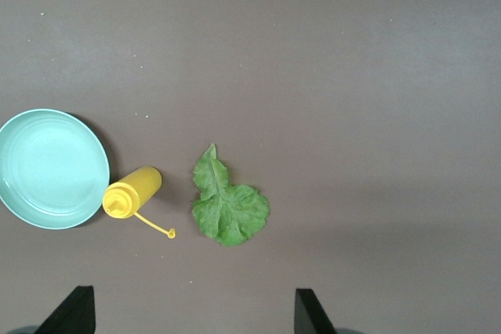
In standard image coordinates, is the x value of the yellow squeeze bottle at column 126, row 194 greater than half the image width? no
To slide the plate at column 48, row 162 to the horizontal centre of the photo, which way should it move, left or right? right
